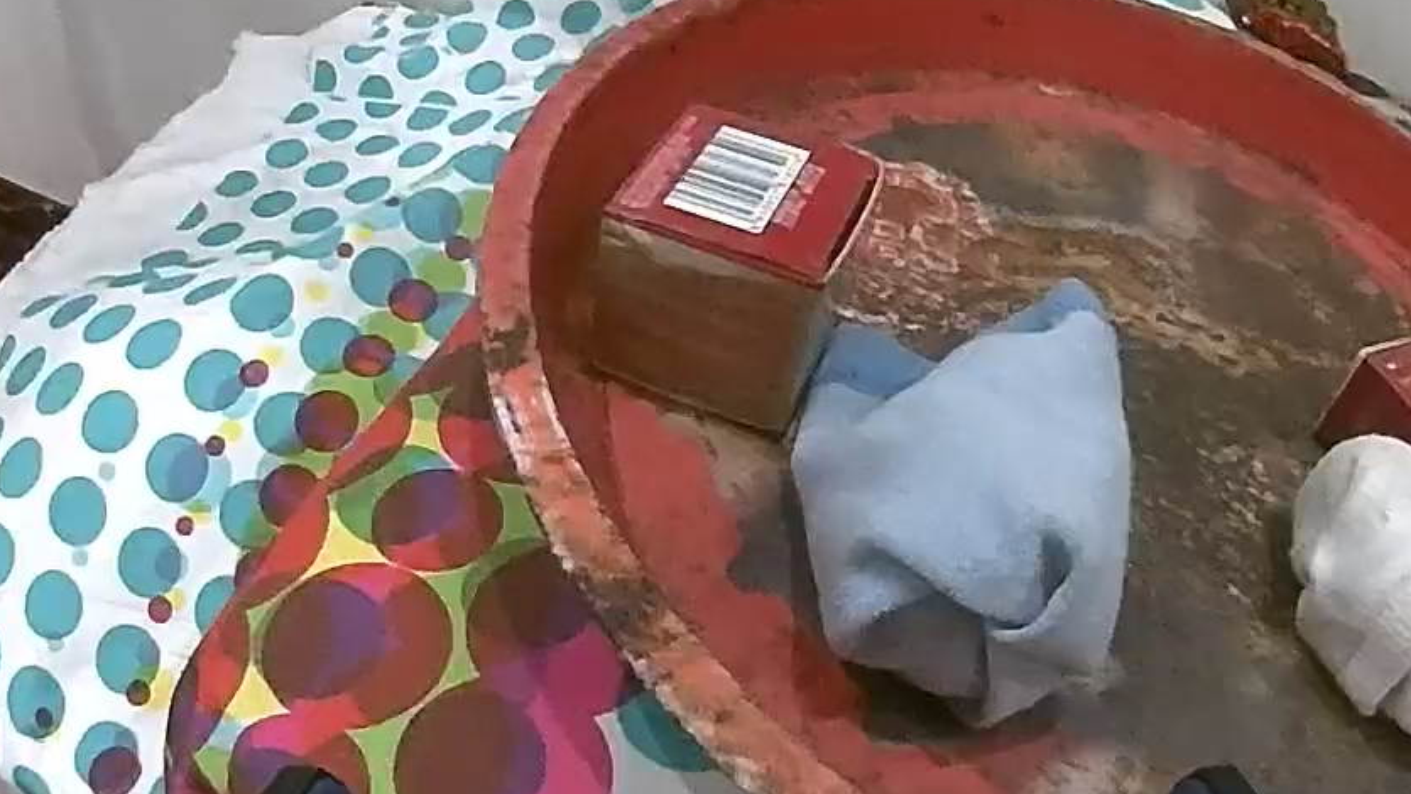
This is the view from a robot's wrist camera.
the small red box located at (722, 242) measured width: 4.4cm
depth reading for the worn round red tray located at (1256, 227): 30.2cm
